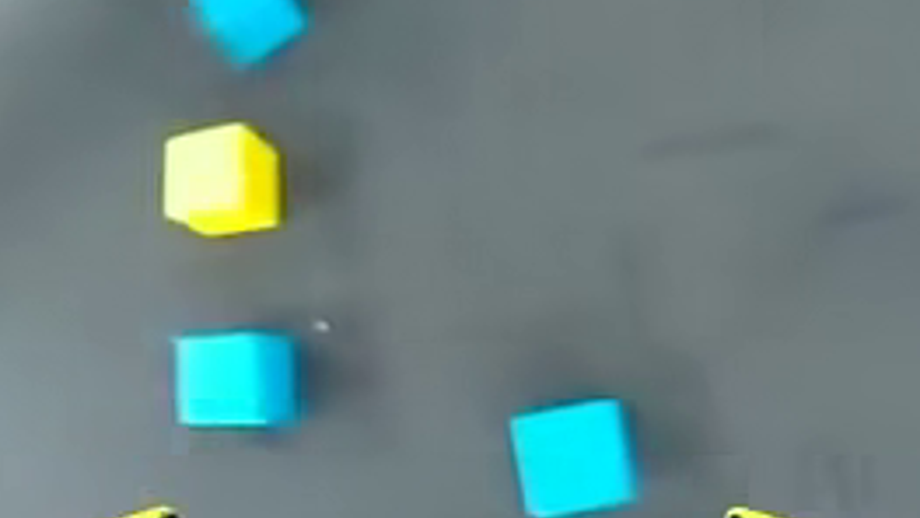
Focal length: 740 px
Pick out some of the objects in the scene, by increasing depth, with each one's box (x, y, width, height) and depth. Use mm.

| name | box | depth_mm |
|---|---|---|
| blue cube | [511, 399, 126, 119] | 206 |
| blue cube | [175, 332, 122, 95] | 228 |
| yellow cube | [164, 122, 116, 116] | 242 |

